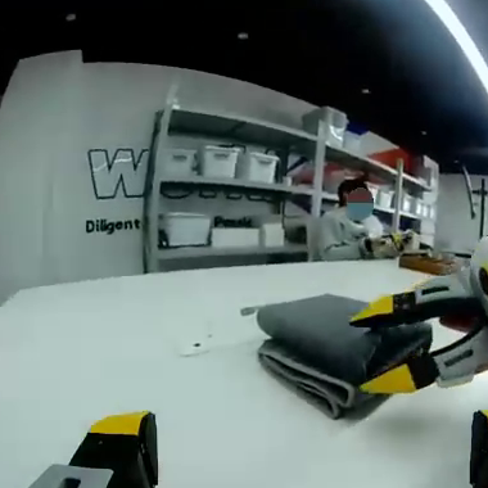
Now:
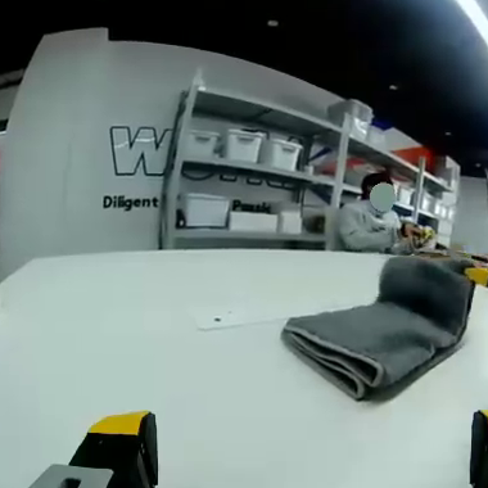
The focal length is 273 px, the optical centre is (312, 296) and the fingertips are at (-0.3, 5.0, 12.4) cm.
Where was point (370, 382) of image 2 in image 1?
[342, 401]
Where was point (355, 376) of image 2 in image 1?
[327, 396]
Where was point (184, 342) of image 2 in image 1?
[165, 368]
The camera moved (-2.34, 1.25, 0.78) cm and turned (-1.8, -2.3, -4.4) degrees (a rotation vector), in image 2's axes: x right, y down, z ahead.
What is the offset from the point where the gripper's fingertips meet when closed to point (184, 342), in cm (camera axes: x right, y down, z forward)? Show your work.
In image 1: (165, 368)
Lens distortion: too large to triangulate
Estimated depth: about 28.7 cm
Right of the camera: about -14.7 cm
Down from the camera: about 5.3 cm
Offset = (right, down, depth) - fingertips = (-14.7, 5.3, 28.7) - (-0.3, 5.0, 12.4) = (-14.4, 0.3, 16.3) cm
Between the fingers? no
